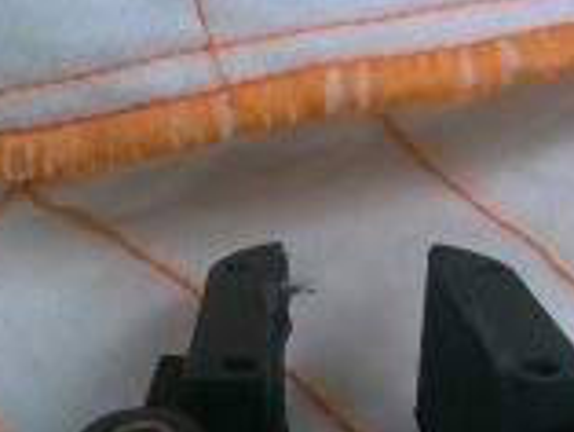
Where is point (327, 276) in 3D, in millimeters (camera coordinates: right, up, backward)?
(6, -10, -128)

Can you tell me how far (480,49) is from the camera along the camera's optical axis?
4.09 inches

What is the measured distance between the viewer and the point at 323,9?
10.3cm

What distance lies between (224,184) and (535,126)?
0.194ft

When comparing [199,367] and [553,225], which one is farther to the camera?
[553,225]

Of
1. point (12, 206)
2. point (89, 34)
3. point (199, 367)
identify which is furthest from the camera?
point (12, 206)

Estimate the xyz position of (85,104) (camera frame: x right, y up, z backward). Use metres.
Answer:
(-0.026, 0.014, -0.104)

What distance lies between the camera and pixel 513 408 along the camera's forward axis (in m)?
0.073

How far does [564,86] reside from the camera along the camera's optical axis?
0.510 ft

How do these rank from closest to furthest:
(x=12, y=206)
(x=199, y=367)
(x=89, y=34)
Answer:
(x=199, y=367) < (x=89, y=34) < (x=12, y=206)

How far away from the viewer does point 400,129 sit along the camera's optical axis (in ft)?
0.477

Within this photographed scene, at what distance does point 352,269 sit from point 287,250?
0.011 metres

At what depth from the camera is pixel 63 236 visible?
0.128m

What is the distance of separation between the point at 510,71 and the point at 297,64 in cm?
2.7

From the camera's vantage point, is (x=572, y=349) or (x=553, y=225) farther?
(x=553, y=225)

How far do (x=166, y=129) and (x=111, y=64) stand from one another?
0.035 feet

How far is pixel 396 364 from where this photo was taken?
12.1 cm

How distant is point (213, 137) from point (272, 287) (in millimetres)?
22

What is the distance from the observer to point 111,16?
0.101 m

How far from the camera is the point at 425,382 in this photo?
10.6cm

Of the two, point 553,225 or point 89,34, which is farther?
point 553,225

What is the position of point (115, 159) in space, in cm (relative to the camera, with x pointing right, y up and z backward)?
(-2.2, 0.7, -10.4)
